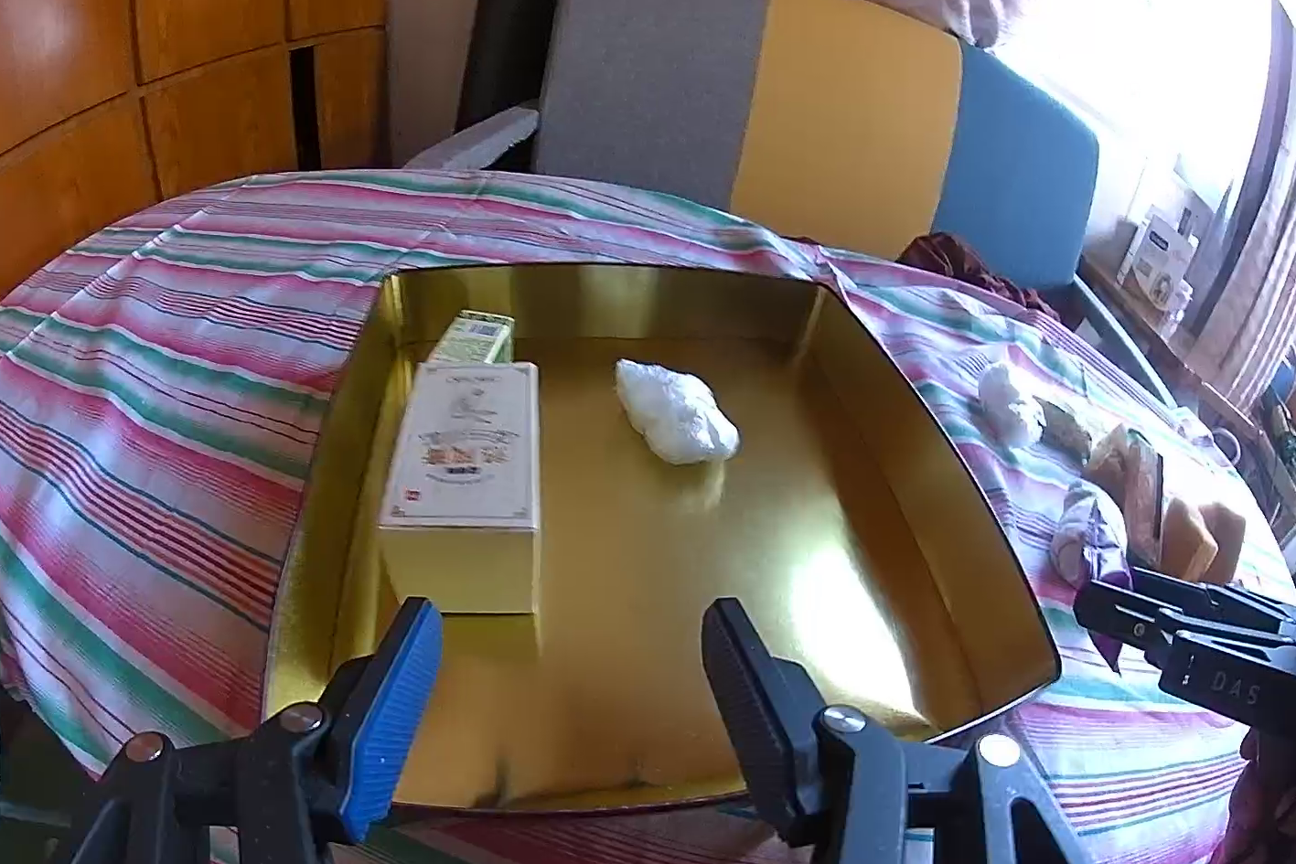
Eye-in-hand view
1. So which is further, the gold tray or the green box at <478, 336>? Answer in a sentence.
That would be the green box.
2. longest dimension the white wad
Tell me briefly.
6.3 cm end to end.
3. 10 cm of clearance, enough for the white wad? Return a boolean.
true
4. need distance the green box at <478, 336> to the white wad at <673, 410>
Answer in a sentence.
I get 10.9 cm.
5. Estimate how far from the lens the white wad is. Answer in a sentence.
It's 26.2 cm away.
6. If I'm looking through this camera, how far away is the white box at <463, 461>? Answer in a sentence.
Its depth is about 19.6 cm.
